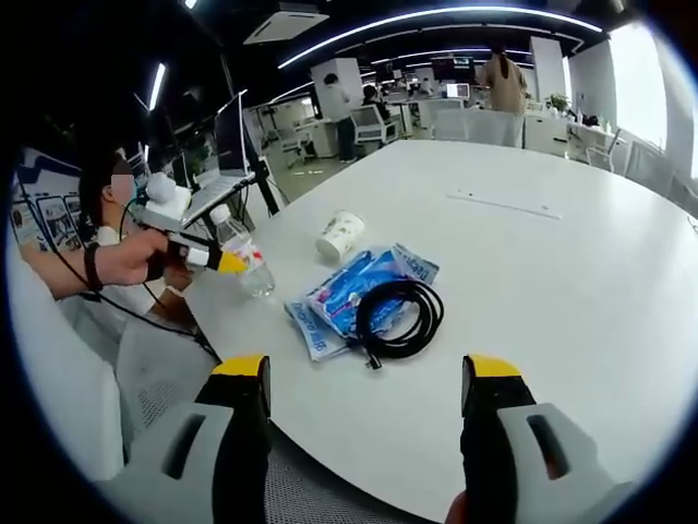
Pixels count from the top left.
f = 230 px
Q: Find the distance between pixel (x=332, y=292) and the camera. In mm, please. Digits only.
A: 297
Q: Give me the direct distance from pixel (x=438, y=335) to pixel (x=381, y=108). In mm, please. Digits only.
A: 3143
Q: Depth estimate for pixel (x=328, y=163), please. In mm, please. Digits only.
A: 3975
Q: Which of the two, pixel (x=392, y=194) or pixel (x=438, y=335), is further from the camera?
A: pixel (x=392, y=194)
Q: Estimate the true distance between pixel (x=328, y=163) and pixel (x=438, y=211). In mm, please. Digits only.
A: 3906
Q: Using depth, how far is pixel (x=332, y=292) from pixel (x=392, y=194) in mm? Digits only.
A: 386
